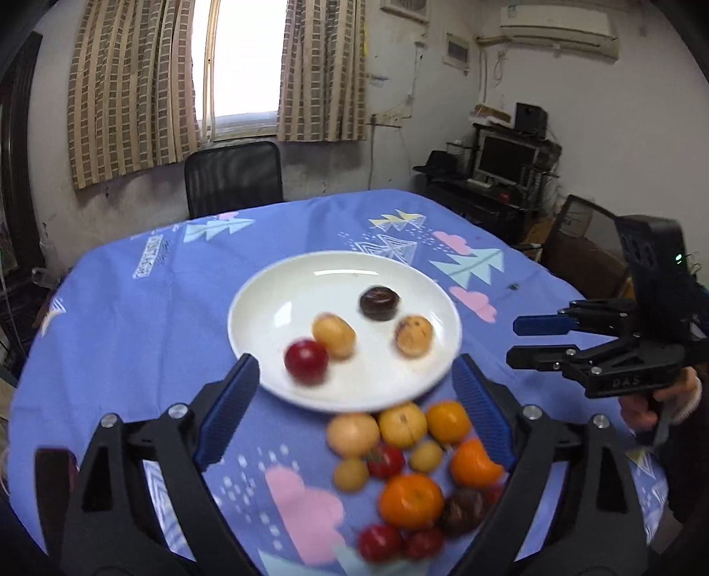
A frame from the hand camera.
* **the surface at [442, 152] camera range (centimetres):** 145.6
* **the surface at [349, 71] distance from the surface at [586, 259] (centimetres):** 151.0
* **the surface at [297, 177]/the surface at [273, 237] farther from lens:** surface at [297, 177]
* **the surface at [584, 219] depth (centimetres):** 110.5
